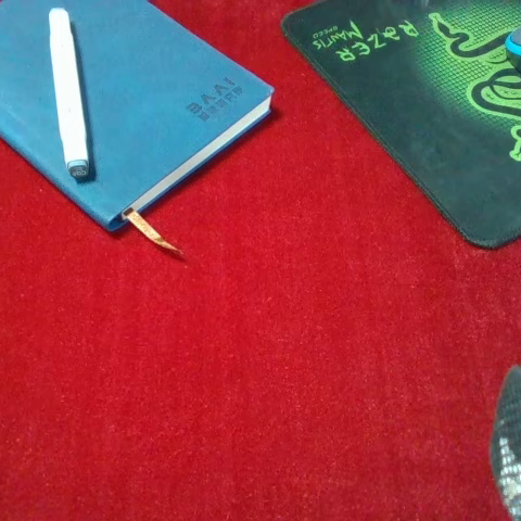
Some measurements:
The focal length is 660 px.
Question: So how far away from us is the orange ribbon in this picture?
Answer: 40.9 cm

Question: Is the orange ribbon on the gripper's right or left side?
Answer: left

